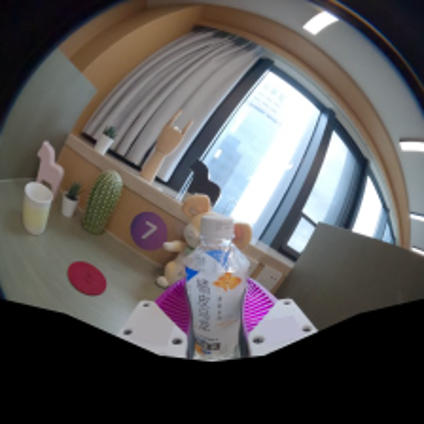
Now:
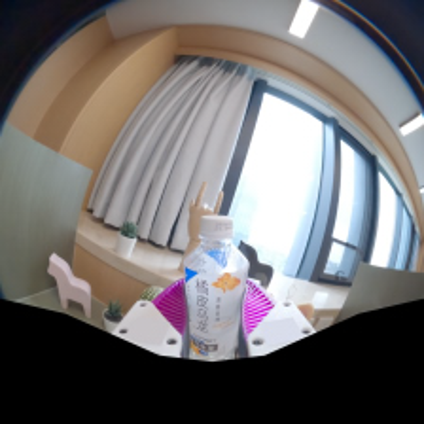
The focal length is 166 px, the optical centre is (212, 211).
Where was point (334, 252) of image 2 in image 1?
[301, 228]
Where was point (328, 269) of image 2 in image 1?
[292, 243]
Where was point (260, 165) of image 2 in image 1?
[244, 126]
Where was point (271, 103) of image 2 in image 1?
[272, 80]
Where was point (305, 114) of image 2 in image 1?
[304, 99]
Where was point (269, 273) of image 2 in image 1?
[215, 193]
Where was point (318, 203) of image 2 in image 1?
[295, 177]
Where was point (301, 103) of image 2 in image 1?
[303, 88]
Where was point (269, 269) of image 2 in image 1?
[216, 189]
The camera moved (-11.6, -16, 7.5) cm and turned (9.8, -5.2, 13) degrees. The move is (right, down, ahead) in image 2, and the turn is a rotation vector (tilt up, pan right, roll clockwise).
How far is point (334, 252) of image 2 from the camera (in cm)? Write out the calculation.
In image 1: (301, 228)
Lens distortion: too large to triangulate
Depth ≈ 97.8 cm
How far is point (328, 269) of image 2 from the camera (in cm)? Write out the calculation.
In image 1: (292, 243)
Lens distortion: too large to triangulate
Depth ≈ 96.7 cm
